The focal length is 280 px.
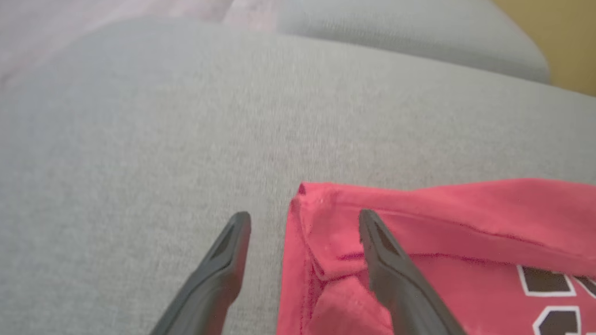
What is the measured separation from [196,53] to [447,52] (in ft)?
1.494

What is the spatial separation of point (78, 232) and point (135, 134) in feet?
0.258

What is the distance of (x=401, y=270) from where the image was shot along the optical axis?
0.073 meters

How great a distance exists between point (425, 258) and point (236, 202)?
114 mm

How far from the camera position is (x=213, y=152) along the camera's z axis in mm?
195

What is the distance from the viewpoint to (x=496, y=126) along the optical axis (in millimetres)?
261

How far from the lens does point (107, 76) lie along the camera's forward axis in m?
0.248

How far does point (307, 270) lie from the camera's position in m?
0.133

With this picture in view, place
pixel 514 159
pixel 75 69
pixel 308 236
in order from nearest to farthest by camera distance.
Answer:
pixel 308 236 → pixel 514 159 → pixel 75 69

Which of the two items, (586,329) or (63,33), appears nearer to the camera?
(586,329)

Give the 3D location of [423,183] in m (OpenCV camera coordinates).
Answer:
(0.089, 0.012, 0.197)

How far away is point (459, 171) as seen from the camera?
211 mm

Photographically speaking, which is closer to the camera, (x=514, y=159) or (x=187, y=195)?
(x=187, y=195)

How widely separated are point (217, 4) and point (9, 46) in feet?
2.633

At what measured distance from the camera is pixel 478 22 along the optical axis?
57.7 centimetres

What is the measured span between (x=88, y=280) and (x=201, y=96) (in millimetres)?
157

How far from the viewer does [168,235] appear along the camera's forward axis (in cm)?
15.2

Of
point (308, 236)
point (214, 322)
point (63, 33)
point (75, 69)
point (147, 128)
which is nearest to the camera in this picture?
point (214, 322)

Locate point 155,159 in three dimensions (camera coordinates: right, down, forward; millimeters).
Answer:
(-93, -5, 187)

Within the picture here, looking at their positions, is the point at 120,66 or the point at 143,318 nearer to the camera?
the point at 143,318

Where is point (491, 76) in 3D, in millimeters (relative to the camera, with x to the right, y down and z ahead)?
(245, -115, 358)

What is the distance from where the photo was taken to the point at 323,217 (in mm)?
125

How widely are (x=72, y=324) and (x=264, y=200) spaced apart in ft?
0.364
